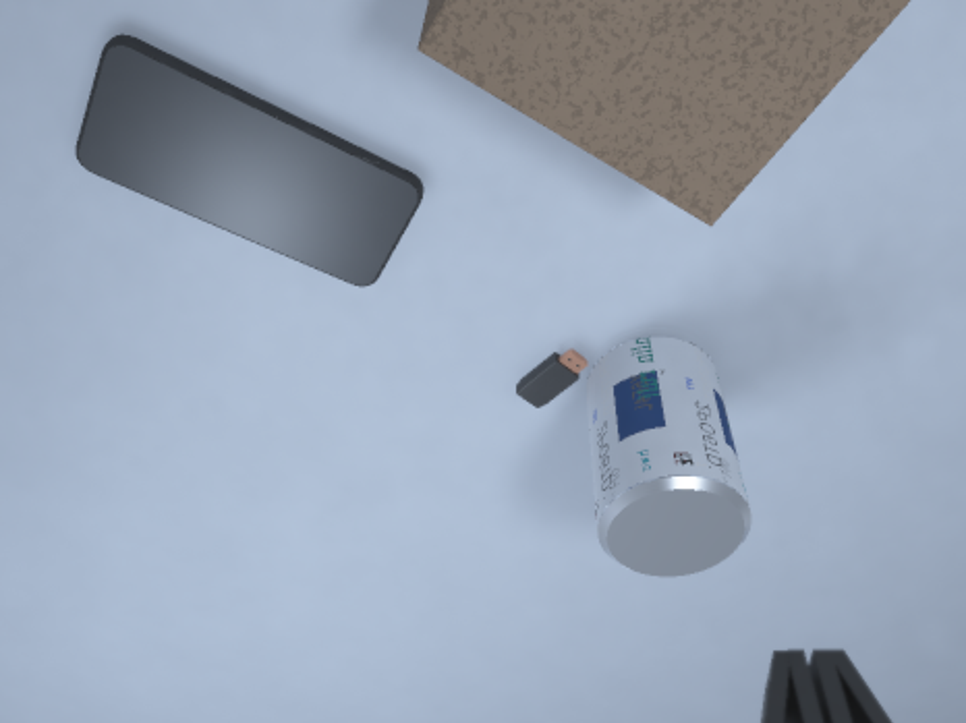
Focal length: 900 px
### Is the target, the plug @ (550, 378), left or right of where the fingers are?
Left

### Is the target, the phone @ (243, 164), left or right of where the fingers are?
Left

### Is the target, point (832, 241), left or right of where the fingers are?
Right

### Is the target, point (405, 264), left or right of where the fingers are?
Left

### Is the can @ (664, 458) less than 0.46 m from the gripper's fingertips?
Yes

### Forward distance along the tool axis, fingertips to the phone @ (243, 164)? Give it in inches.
12.4 in

